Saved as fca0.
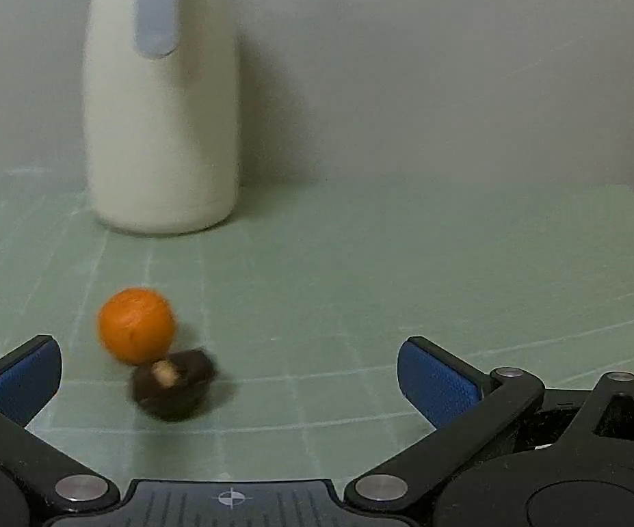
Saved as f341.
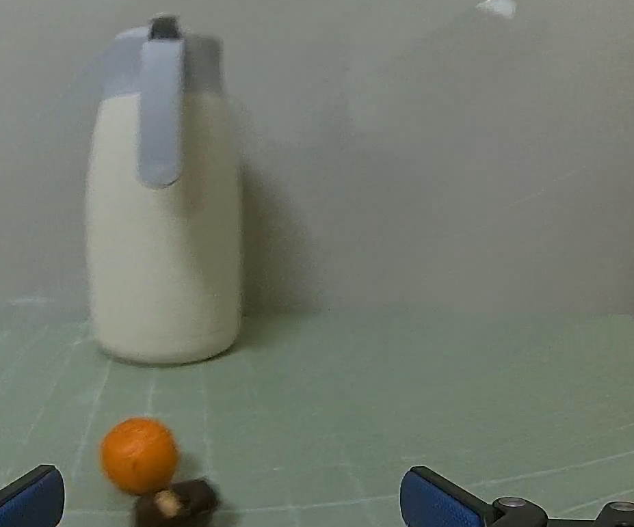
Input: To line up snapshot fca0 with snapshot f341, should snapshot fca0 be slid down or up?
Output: down
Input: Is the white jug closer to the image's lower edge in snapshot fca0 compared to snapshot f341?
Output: no
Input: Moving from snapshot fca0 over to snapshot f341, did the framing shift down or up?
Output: up
